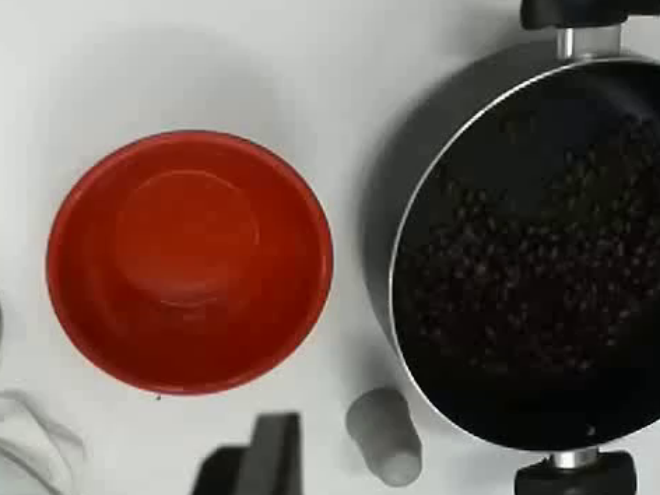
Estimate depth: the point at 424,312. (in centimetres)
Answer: ~67.9 cm.
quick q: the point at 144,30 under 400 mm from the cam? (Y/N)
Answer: N.
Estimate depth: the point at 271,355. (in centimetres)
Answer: ~62.9 cm.
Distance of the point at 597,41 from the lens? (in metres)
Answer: ~0.535 m.
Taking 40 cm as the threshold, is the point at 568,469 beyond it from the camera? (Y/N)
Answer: Y.
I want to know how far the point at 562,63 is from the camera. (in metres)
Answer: ~0.538 m.
